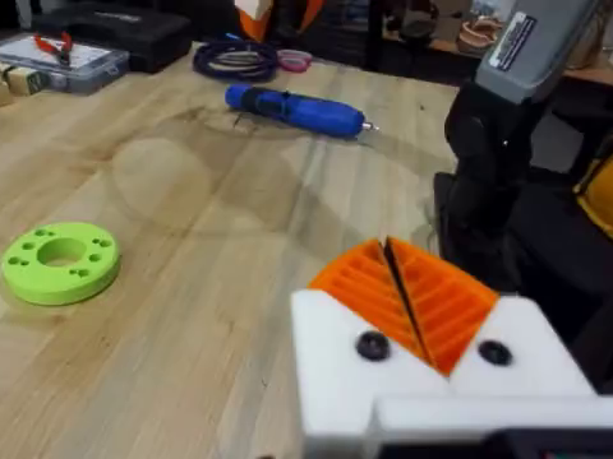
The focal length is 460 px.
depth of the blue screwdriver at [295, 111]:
64.6 centimeters.
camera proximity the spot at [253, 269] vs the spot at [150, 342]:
The spot at [150, 342].
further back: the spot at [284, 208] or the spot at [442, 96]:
The spot at [442, 96].
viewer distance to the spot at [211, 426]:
29.0 centimeters.
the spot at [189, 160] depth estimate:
55.5 centimeters.
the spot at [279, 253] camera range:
43.9 centimeters.
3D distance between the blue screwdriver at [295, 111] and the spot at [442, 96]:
34.4 centimeters.
